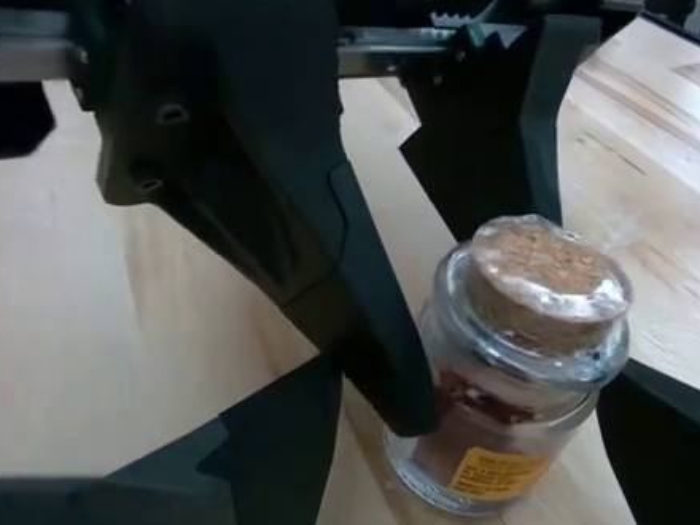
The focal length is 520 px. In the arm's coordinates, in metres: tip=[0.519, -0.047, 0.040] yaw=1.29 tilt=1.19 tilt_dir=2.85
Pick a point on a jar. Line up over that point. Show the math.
Jar: at (525, 334)
Spot straight below the gripper: (472, 380)
Error right in the image ≈ 0.007 m
Error up in the image ≈ -0.008 m, ignoring height (the point only appears above the landing spot because of the viewpoint)
Image right, in the arm's axes = (cos(yaw), sin(yaw)) = (cos(1.29), sin(1.29)) = (0.277, 0.961)
Image up, in the arm's axes = (-sin(yaw), cos(yaw)) = (-0.961, 0.277)
Move = error right × image right + error up × image up = 0.007 × (0.277, 0.961) + (-0.008) × (-0.961, 0.277) = (0.010, 0.005) m
New position = tip + move = (0.519, -0.047) + (0.010, 0.005) = (0.529, -0.042) m
Distance to move = √(0.010² + 0.005²) = 0.011 m
Lined up before the move (within 0.02 m)? 0.011 < 0.02, so yes
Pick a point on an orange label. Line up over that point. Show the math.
Orange label: at (493, 476)
Spot straight below the gripper: (472, 380)
Error right in the image ≈ 0.003 m
Error up in the image ≈ -0.015 m
Image right, in the arm's axes = (cos(yaw), sin(yaw)) = (cos(1.29), sin(1.29)) = (0.277, 0.961)
Image up, in the arm's axes = (-sin(yaw), cos(yaw)) = (-0.961, 0.277)
Move = error right × image right + error up × image up = 0.003 × (0.277, 0.961) + (-0.015) × (-0.961, 0.277) = (0.015, -0.001) m
New position = tip + move = (0.519, -0.047) + (0.015, -0.001) = (0.534, -0.048) m
Distance to move = √(0.015² + (-0.001)²) = 0.015 m
Lined up before the move (within 0.02 m)? 0.015 < 0.02, so yes
